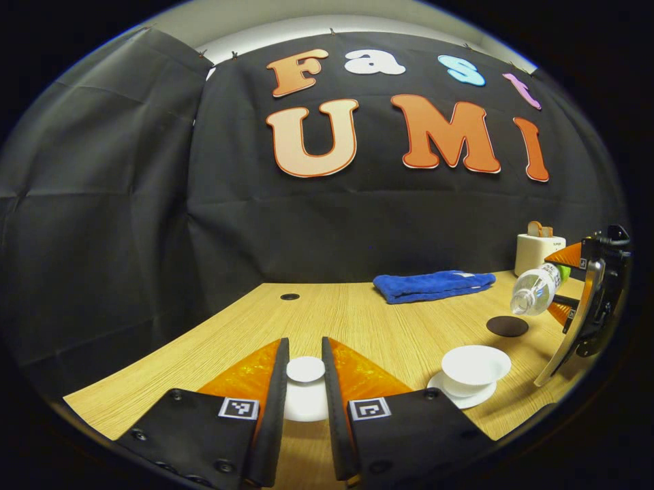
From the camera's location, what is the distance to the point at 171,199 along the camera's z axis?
55.2cm

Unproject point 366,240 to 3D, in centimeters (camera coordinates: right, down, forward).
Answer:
(13.1, -1.7, 71.8)

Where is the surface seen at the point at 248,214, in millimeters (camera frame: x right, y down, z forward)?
(-284, -131, 754)

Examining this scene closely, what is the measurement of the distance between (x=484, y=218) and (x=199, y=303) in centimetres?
108.6

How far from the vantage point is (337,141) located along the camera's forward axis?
669 millimetres

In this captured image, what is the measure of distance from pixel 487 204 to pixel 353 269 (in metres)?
0.565

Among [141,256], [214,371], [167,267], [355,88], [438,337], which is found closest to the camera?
[214,371]

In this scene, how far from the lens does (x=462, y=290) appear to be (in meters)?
0.540

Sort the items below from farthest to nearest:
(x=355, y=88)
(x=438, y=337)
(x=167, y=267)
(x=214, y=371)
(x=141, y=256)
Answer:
1. (x=355, y=88)
2. (x=167, y=267)
3. (x=141, y=256)
4. (x=438, y=337)
5. (x=214, y=371)

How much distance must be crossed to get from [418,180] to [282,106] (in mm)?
590

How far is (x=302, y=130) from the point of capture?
2.229 feet

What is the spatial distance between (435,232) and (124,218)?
0.923m

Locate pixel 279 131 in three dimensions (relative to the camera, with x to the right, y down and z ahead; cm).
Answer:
(-16.3, -48.2, 69.2)

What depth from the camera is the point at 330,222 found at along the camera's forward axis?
72.5 centimetres

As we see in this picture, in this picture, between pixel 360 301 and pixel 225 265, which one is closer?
pixel 360 301

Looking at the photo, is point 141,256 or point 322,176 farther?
point 322,176

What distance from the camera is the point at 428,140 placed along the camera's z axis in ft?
1.980

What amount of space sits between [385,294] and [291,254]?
0.367 metres

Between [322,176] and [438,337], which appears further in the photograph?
[322,176]

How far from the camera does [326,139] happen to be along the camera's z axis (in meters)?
0.674

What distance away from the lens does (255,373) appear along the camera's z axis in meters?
0.090

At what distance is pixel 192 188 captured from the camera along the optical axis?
65.1 cm

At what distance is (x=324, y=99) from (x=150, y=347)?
1088mm
